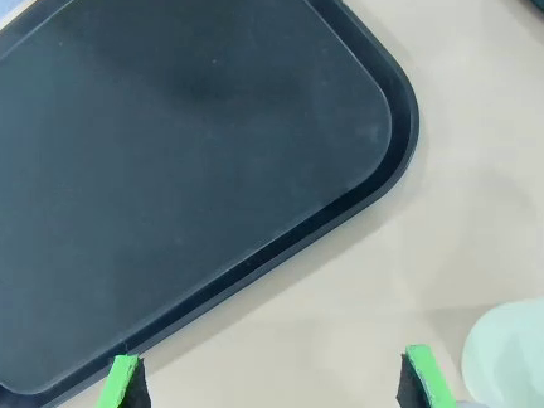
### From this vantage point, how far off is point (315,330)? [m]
Its depth is about 0.246 meters.

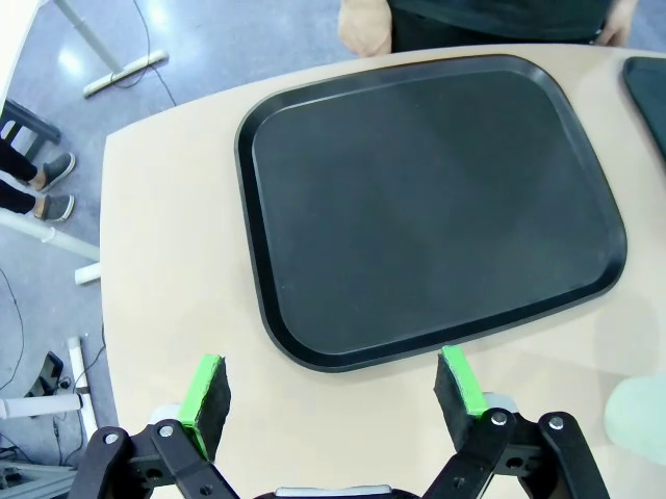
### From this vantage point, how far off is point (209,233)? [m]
Its depth is about 0.330 meters.

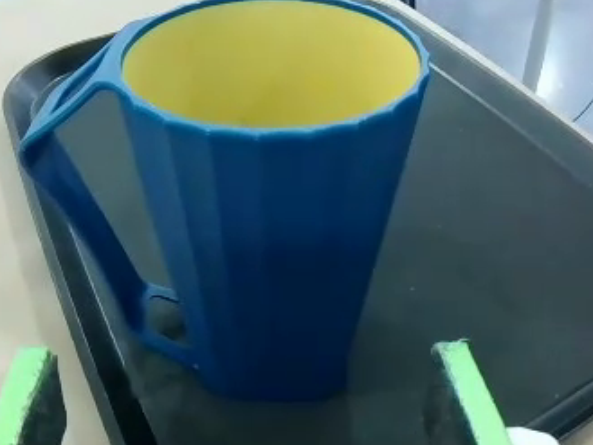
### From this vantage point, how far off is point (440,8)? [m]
Its depth is about 2.456 meters.

